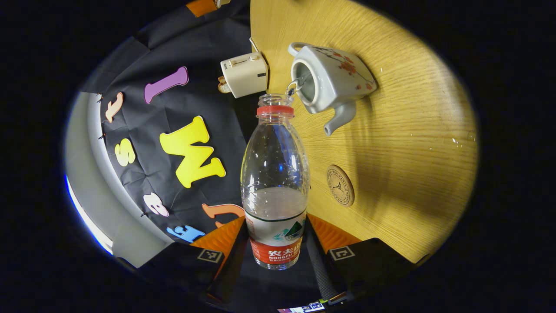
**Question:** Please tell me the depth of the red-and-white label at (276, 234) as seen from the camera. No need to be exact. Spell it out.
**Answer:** Nine centimetres

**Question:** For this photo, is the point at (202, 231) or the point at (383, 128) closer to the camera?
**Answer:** The point at (383, 128)

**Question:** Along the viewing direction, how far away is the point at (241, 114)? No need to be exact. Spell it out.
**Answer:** Fifty-six centimetres

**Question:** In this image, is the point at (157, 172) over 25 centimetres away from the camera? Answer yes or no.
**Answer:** Yes

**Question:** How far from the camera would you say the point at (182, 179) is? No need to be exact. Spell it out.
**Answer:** Fifty-eight centimetres

